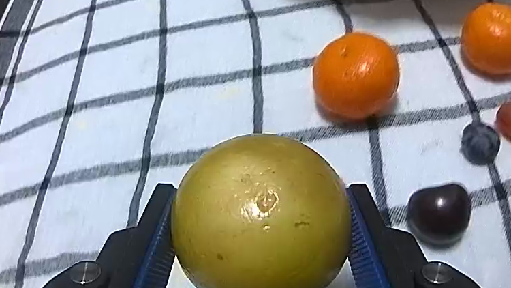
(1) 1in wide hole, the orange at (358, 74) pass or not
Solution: no
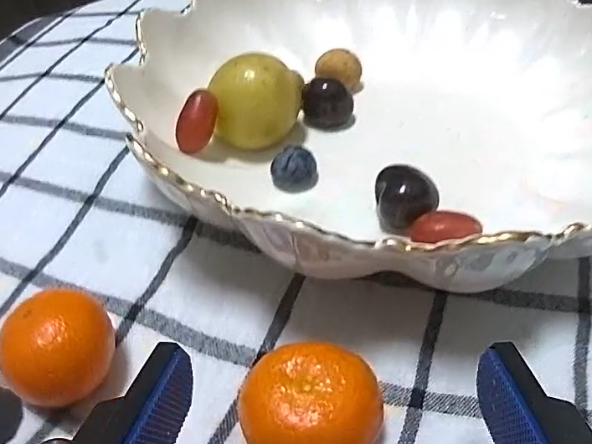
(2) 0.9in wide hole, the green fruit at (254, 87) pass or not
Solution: no
